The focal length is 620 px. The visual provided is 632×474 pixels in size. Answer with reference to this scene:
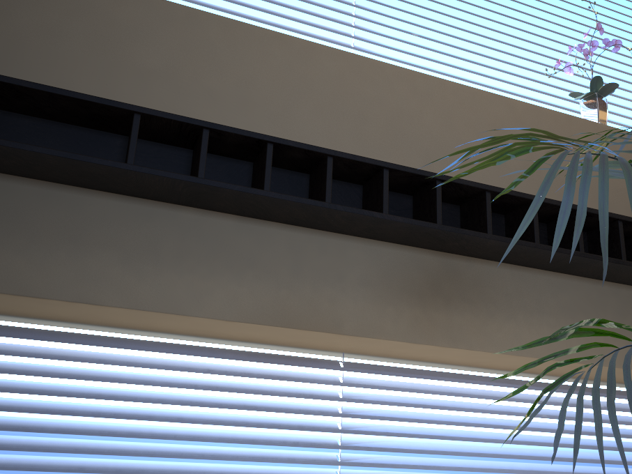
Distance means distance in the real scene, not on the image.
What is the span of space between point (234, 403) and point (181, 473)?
0.31 meters

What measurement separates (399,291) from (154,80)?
3.75ft

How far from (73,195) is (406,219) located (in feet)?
3.56

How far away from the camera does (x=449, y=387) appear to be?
265 cm

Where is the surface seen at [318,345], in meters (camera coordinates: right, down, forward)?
(0.01, 0.42, 2.36)

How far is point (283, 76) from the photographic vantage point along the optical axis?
2.35 m

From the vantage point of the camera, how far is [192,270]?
200 centimetres

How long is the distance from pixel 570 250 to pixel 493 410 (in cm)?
79

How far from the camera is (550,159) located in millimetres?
2740

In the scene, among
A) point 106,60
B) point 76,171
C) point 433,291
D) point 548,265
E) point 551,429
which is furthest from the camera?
point 551,429

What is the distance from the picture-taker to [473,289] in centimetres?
239

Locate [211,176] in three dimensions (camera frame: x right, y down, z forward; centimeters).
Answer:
(-35, -21, 209)

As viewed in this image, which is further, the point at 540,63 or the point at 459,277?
the point at 540,63

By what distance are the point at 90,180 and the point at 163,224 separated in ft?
0.86

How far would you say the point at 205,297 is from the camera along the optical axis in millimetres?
1986

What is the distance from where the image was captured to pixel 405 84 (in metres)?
2.56

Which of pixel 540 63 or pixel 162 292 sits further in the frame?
pixel 540 63

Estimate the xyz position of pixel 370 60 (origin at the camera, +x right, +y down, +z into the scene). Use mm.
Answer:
(219, -710, 2528)

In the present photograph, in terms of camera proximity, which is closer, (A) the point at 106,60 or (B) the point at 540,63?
(A) the point at 106,60

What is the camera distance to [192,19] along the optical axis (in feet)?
7.46

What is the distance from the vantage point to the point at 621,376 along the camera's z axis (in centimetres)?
277

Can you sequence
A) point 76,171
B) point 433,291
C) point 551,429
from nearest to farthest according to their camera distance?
point 76,171
point 433,291
point 551,429

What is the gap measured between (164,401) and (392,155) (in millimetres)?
1262
